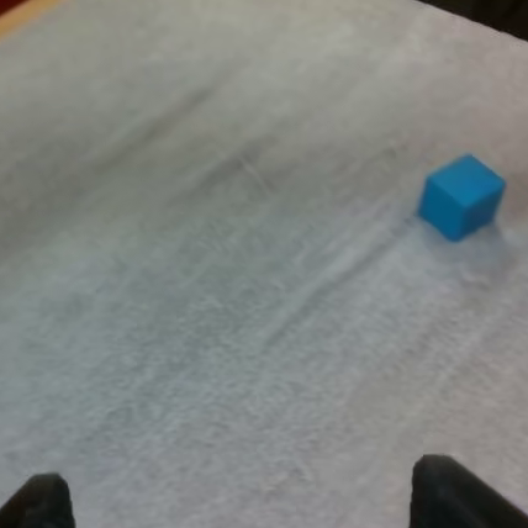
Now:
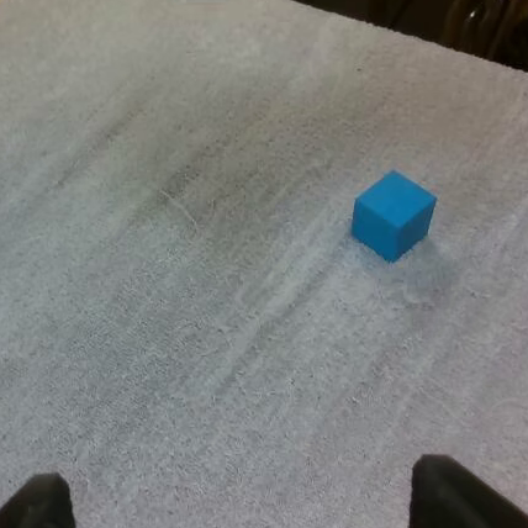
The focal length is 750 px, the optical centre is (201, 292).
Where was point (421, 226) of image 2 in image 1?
[488, 209]
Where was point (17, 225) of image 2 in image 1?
[100, 174]
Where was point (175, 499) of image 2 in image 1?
[214, 434]
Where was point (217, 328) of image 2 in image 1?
[275, 286]
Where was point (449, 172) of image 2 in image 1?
[525, 163]
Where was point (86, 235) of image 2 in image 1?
[162, 189]
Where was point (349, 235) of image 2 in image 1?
[416, 213]
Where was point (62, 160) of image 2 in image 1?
[148, 120]
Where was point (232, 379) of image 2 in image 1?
[282, 333]
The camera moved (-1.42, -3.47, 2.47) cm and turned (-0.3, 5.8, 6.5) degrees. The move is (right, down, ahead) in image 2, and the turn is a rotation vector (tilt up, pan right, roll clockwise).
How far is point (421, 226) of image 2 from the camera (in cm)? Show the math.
Match in image 1: (488, 209)
Lens distortion: small
Corrected for the turn = (488, 209) rotated by (0.3, -5.8, -6.5) degrees = (393, 181)
Disparity in y = 181 - 226 = -45 px
Pixels from centre = 181 - 292 = -111 px
Depth = (focal length · move down - pixels from centre · move ahead) / disparity = (750 · (-3.47) - (-111) · 2.47) / (-45) = (-2602.5 - (-274.17)) / (-45) = -2328.33 / (-45) = 51.7 cm
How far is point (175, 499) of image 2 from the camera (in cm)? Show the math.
Match in image 1: (214, 434)
Lens distortion: small
Corrected for the turn = (214, 434) rotated by (0.3, -5.8, -6.5) degrees = (154, 432)
Disparity in y = 432 - 499 = -67 px
Pixels from centre = 432 - 292 = 140 px
Depth = (focal length · move down - pixels from centre · move ahead) / disparity = (750 · (-3.47) - 140 · 2.47) / (-67) = (-2602.5 - 345.8) / (-67) = -2948.3 / (-67) = 44.0 cm
